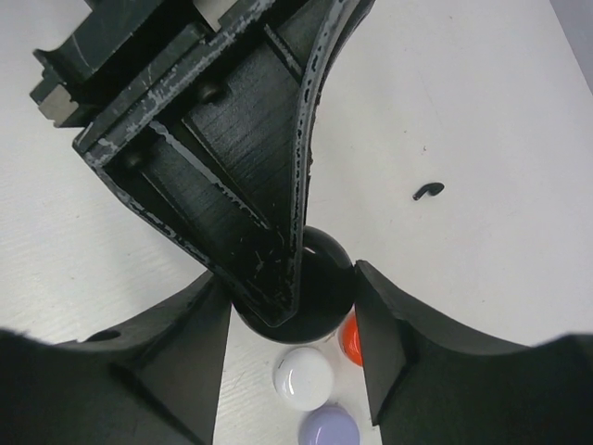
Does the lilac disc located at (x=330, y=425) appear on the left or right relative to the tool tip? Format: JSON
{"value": "right"}
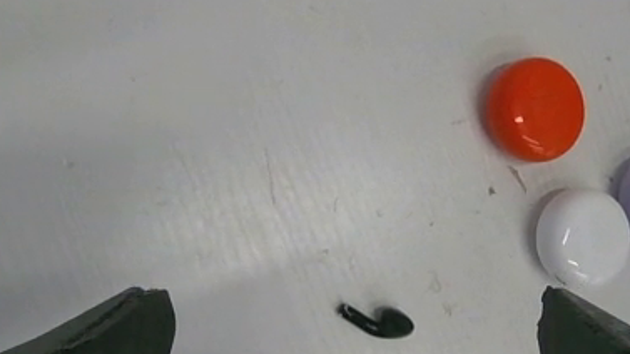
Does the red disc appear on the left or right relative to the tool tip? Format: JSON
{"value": "right"}
